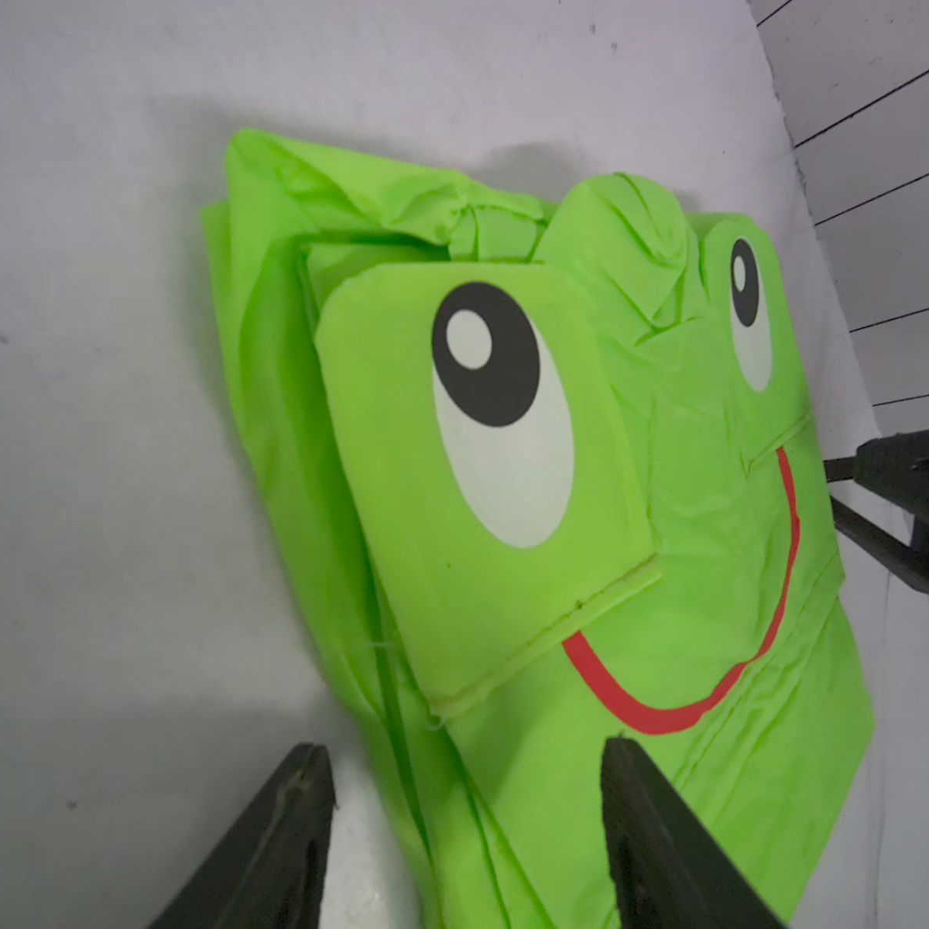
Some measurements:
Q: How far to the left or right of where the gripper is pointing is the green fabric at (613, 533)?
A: Seen from the wrist camera, the green fabric at (613, 533) is offset from the fingertips by 4.3 centimeters right.
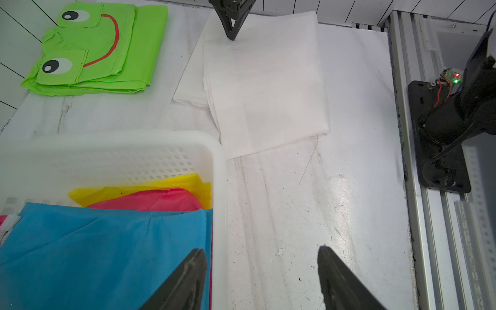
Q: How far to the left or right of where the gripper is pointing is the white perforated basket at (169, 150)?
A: Seen from the wrist camera, the white perforated basket at (169, 150) is offset from the fingertips by 9.9 centimeters left.
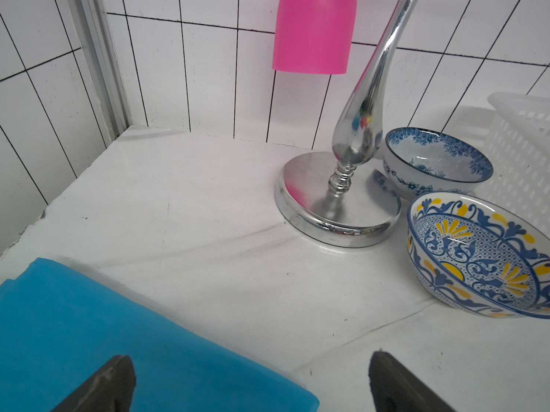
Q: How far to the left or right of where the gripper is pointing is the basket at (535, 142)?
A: Seen from the wrist camera, the basket at (535, 142) is offset from the fingertips by 30.7 centimeters right.
